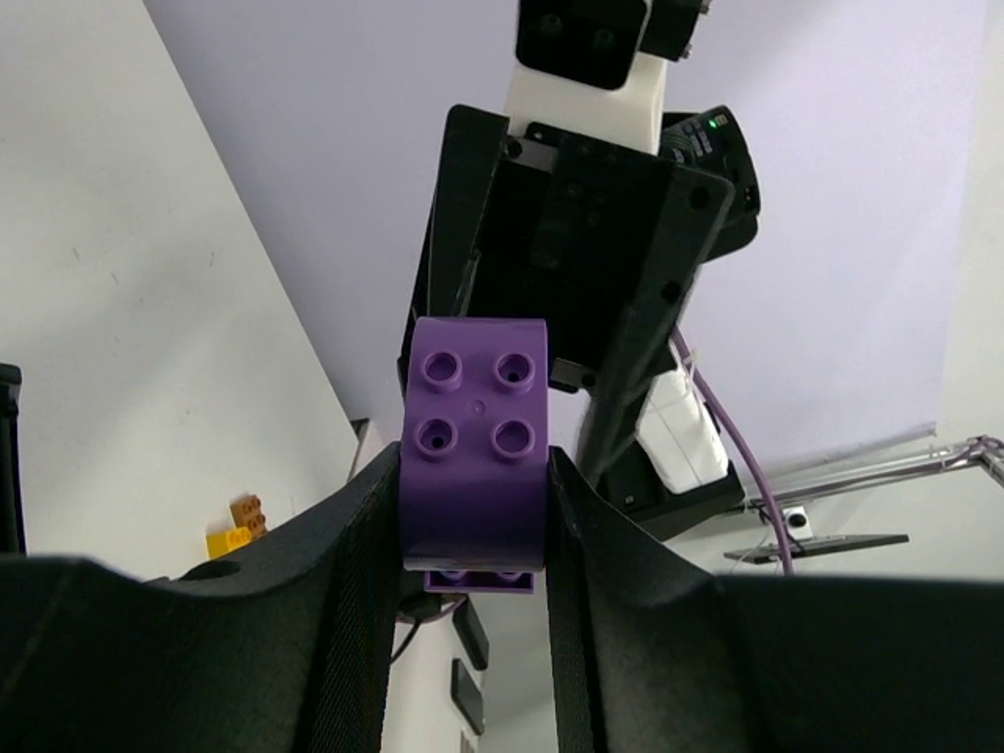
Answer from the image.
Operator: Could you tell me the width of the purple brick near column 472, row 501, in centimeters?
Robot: 3.0 cm
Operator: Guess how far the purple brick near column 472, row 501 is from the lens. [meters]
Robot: 0.124 m
